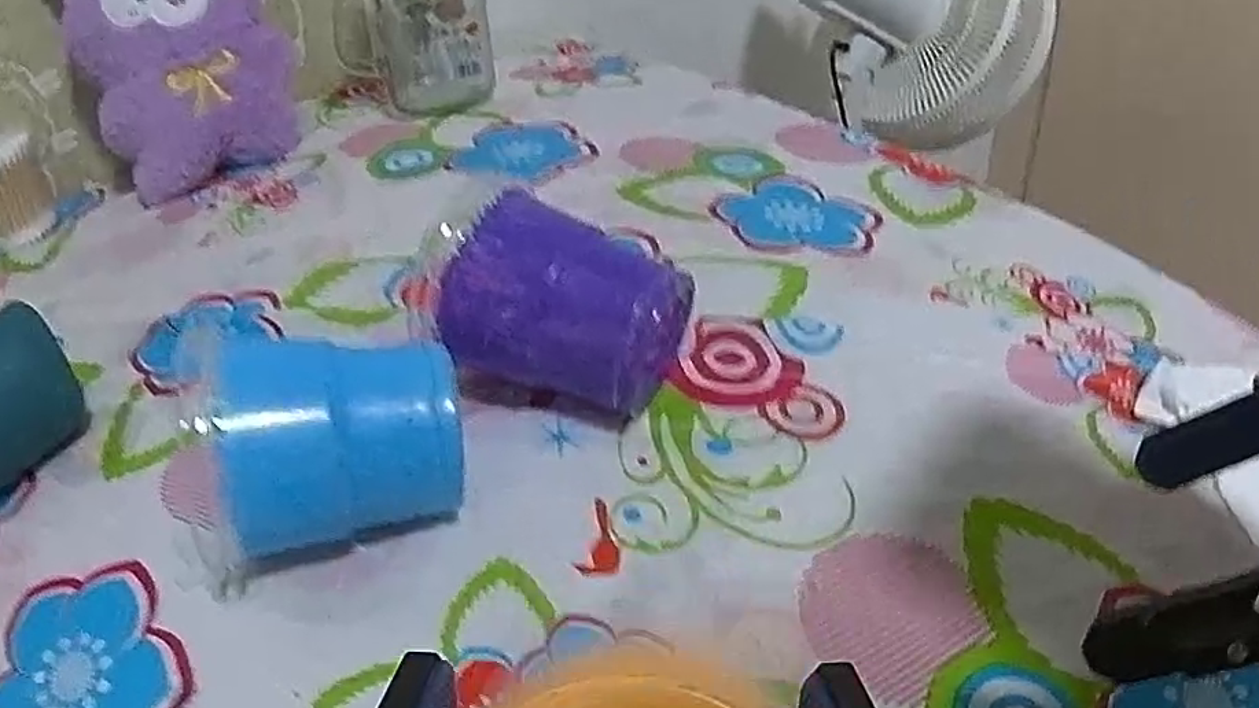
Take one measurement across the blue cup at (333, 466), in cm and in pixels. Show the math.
Actual size ≈ 6.1 cm
Edges: (322, 340), (341, 543)
Size in pixels = sqrt((341 - 322)^2 + (543 - 340)^2) = 204 px
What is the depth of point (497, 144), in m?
0.488
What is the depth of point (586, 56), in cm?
61.5
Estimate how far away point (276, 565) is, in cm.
25.7
